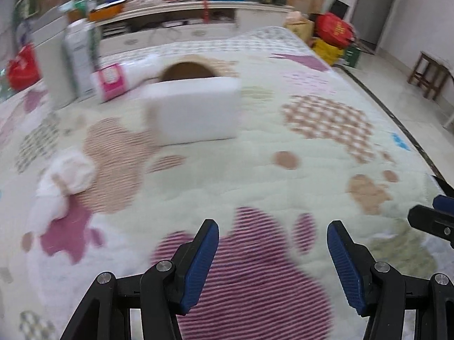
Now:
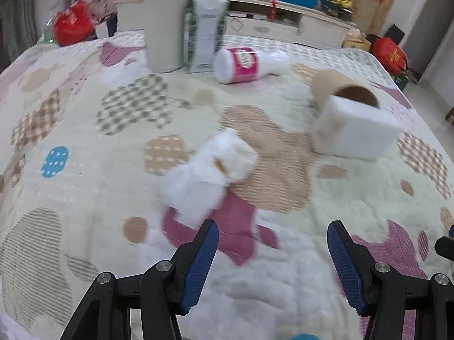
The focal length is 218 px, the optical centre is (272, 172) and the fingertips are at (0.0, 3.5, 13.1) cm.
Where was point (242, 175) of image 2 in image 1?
[82, 185]
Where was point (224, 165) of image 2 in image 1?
[61, 179]
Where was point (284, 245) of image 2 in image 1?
[107, 244]
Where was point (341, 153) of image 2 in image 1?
[179, 139]
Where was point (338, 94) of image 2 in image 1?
[163, 79]
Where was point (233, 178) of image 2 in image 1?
[72, 189]
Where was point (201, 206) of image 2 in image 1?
[44, 218]
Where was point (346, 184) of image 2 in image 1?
[180, 173]
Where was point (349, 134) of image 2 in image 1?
[171, 117]
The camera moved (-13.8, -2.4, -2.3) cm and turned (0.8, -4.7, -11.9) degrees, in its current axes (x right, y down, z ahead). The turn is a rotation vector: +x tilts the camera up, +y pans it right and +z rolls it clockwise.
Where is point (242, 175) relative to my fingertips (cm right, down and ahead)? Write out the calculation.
Same point in image 1: (82, 185)
Lens distortion: too large to triangulate
Estimated depth ≈ 18.1 cm
Right of the camera = (x - centre x) * depth / focal length = (242 - 272) * 18.1 / 218 = -2.5 cm
Down from the camera = (y - centre y) * depth / focal length = (175 - 172) * 18.1 / 218 = 0.2 cm
From the fingertips = (right, down, depth) - fingertips = (-2.5, 0.2, 18.1) - (0.0, 3.5, 13.1) = (-2.5, -3.3, 5.0) cm
Between the fingers? no
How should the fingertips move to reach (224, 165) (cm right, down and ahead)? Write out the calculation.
Same point in image 1: (61, 179)
Lens distortion: too large to triangulate
Estimated depth ≈ 16.2 cm
Right of the camera = (x - centre x) * depth / focal length = (224 - 272) * 16.2 / 218 = -3.6 cm
Down from the camera = (y - centre y) * depth / focal length = (165 - 172) * 16.2 / 218 = -0.5 cm
From the fingertips = (right, down, depth) - fingertips = (-3.6, -0.5, 16.2) - (0.0, 3.5, 13.1) = (-3.6, -4.0, 3.1) cm
Between the fingers? no
